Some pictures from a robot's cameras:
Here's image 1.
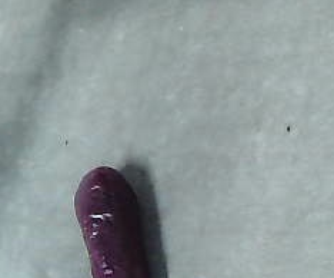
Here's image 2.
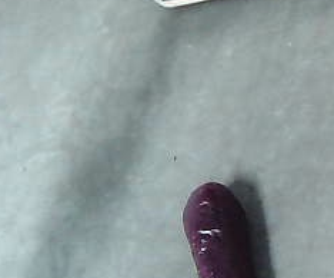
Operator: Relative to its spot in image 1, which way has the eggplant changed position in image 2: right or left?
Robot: Right.
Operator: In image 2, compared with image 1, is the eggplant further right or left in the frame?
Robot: Right.
